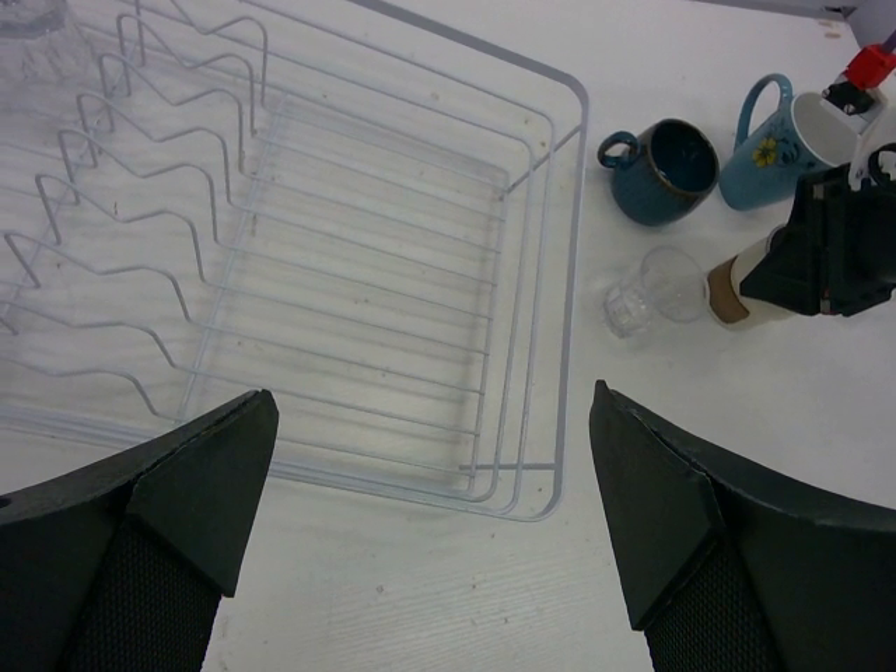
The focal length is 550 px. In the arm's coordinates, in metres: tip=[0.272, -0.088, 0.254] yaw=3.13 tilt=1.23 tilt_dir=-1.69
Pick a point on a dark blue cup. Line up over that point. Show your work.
Dark blue cup: at (658, 181)
Going straight down, the gripper lands at: (334, 503)
Gap right in the image ≈ 0.243 m
Gap up in the image ≈ 0.262 m
Image right, in the arm's axes = (cos(yaw), sin(yaw)) = (cos(3.13), sin(3.13)) = (-1.000, 0.012)
Image up, in the arm's axes = (-sin(yaw), cos(yaw)) = (-0.012, -1.000)
Move = gap right · image right + gap up · image up = 0.243 · (-1.000, 0.012) + 0.262 · (-0.012, -1.000) = (-0.246, -0.259) m
Goal = tip + move = (0.272, -0.088) + (-0.246, -0.259) = (0.026, -0.347) m
Length of the move = √((-0.246)² + (-0.259)²) = 0.357 m
Lined up before the move (within 0.02 m)? 0.357 ≥ 0.02, so no
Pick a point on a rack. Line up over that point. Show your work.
Rack: at (340, 234)
Going straight down, the gripper lands at: (334, 503)
Gap right in the image ≈ -0.011 m
Gap up in the image ≈ 0.197 m
Image right, in the arm's axes = (cos(yaw), sin(yaw)) = (cos(3.13), sin(3.13)) = (-1.000, 0.012)
Image up, in the arm's axes = (-sin(yaw), cos(yaw)) = (-0.012, -1.000)
Move = gap right · image right + gap up · image up = -0.011 · (-1.000, 0.012) + 0.197 · (-0.012, -1.000) = (0.009, -0.197) m
Goal = tip + move = (0.272, -0.088) + (0.009, -0.197) = (0.281, -0.285) m
Length of the move = √(0.009² + (-0.197)²) = 0.197 m
Lined up before the move (within 0.02 m)? 0.197 ≥ 0.02, so no
